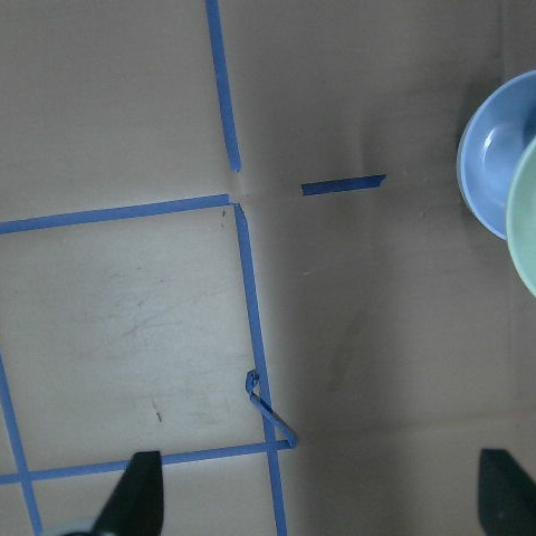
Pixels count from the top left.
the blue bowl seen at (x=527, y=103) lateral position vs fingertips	Right by 187 mm.
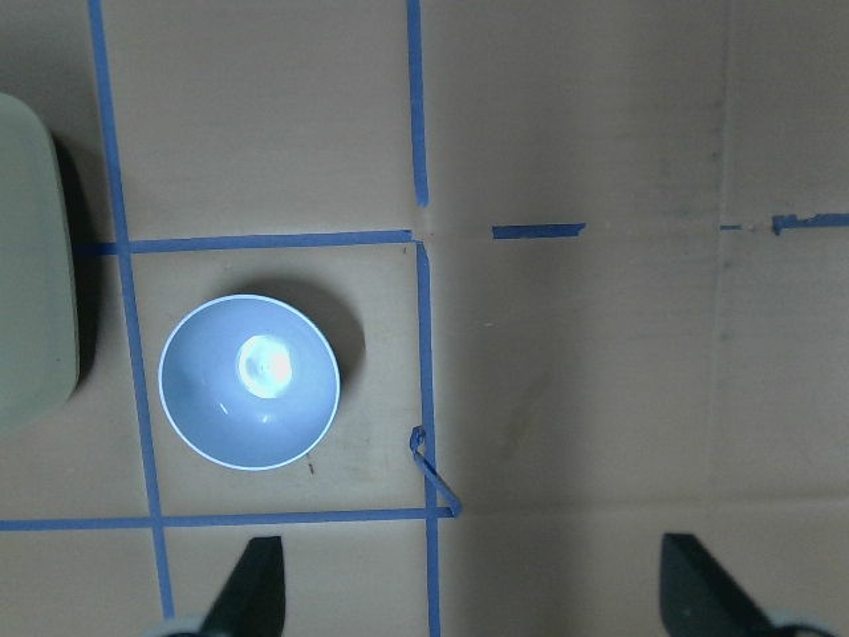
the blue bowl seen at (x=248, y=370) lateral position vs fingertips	Left by 162 mm.
